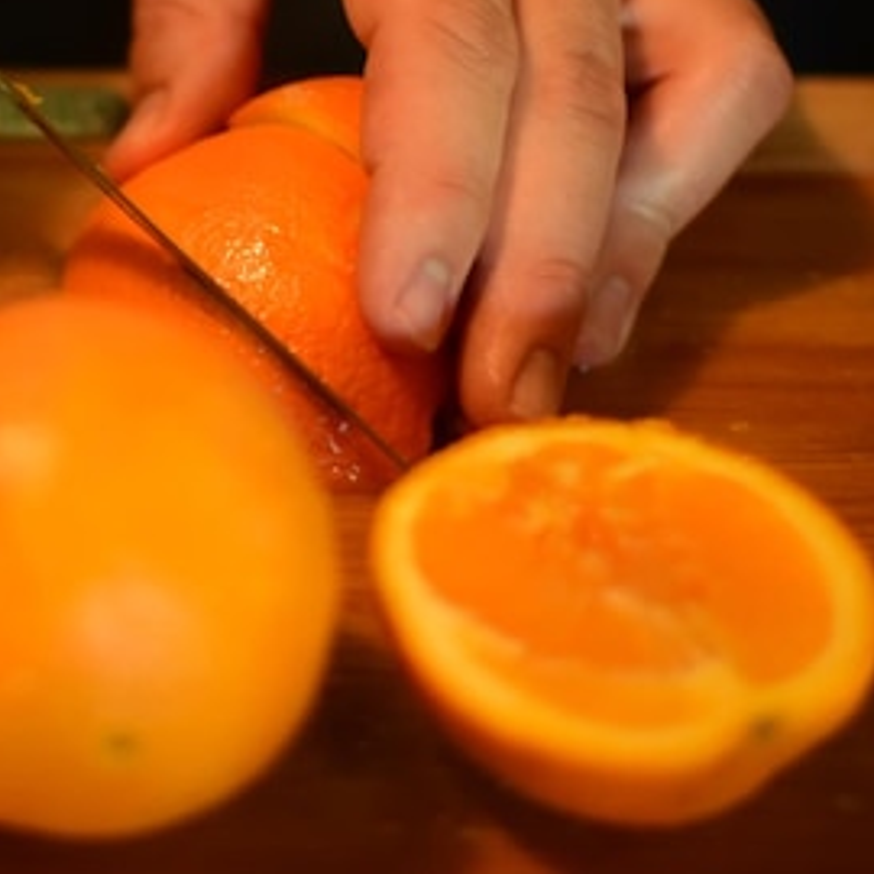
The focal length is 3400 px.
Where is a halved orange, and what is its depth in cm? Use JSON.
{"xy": [623, 613], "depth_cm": 46.2}
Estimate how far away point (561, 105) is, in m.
0.573
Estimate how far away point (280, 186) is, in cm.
55.3
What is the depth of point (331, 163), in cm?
56.3
